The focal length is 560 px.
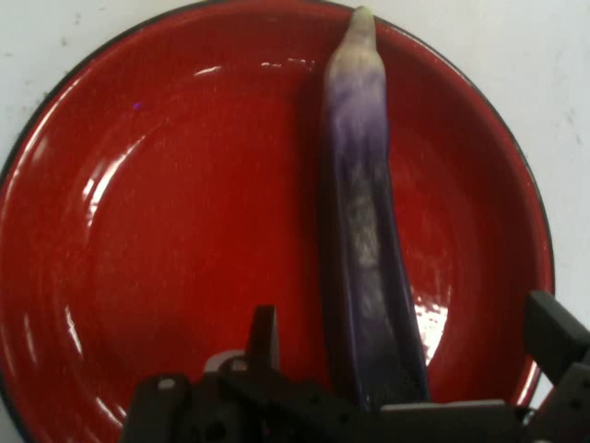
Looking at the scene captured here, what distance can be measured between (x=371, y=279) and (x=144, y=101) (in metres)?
0.136

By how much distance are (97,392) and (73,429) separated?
19 millimetres

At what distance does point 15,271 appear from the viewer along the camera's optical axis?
0.233 m

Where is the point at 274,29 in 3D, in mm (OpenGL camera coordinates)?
(-10, 94, -274)

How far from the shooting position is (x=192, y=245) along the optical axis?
0.267m

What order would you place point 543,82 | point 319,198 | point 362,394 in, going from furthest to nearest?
point 543,82 > point 319,198 > point 362,394

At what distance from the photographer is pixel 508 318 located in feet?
0.890

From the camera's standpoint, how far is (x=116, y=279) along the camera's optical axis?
258 millimetres

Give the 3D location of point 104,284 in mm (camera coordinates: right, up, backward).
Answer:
(-87, -29, -257)

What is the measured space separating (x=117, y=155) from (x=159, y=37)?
0.191 feet

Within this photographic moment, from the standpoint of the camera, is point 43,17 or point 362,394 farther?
point 43,17

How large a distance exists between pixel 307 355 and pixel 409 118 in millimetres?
131

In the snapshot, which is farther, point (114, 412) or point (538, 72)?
point (538, 72)

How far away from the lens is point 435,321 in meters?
0.278

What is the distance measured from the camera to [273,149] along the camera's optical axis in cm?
28.2

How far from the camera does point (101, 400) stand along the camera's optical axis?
24.3 cm

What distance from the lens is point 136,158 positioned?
0.270 m
